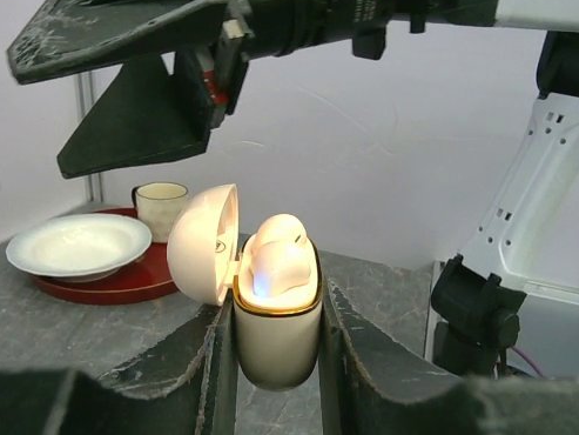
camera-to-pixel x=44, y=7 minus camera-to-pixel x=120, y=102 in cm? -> -9.5 centimetres.
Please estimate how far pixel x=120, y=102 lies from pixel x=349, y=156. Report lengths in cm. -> 58.3 centimetres.
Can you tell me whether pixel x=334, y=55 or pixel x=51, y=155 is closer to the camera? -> Pixel x=334, y=55.
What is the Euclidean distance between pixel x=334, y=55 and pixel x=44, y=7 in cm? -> 64.6 centimetres.
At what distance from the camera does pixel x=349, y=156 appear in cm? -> 81.0 centimetres.
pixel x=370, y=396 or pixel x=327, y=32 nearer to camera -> Pixel x=370, y=396.
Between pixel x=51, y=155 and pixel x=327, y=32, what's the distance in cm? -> 79.3 centimetres.
